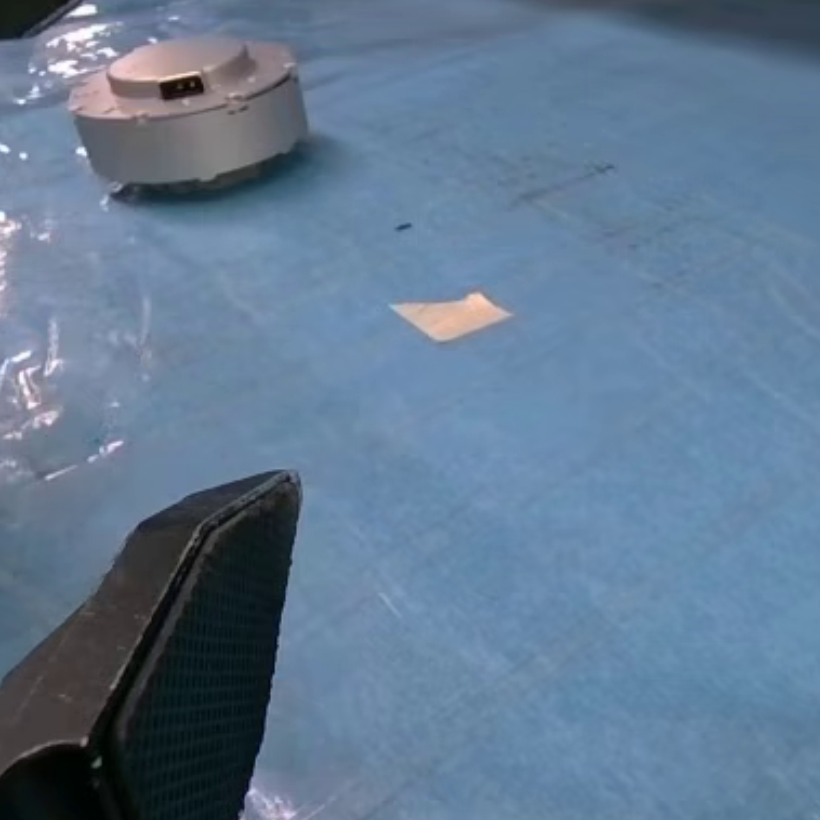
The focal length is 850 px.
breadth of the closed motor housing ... 3.5 inches
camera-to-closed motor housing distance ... 12.4 inches
